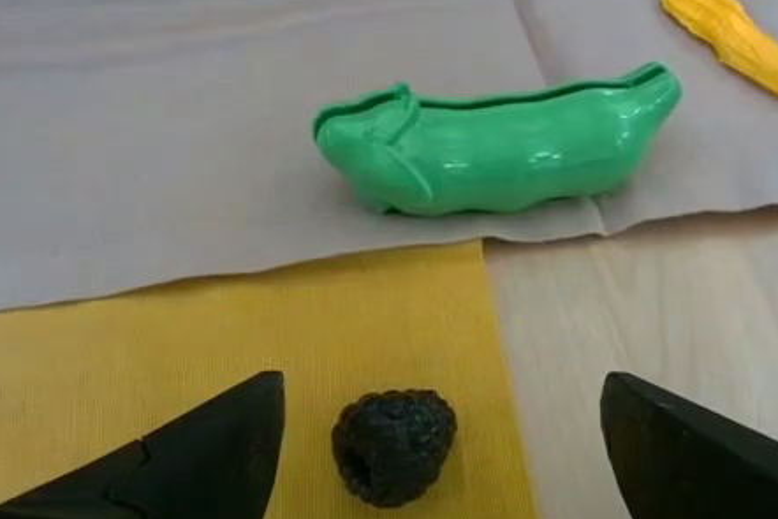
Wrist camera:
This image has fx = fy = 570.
> To pass between the yellow corn and the green pea pod without going around either, which side of the green pea pod should the fingers skim past, right or left?
Right
> Which direction, left or right, do you sweep the yellow corn to get it closer to the gripper, as the camera sees it?
Left
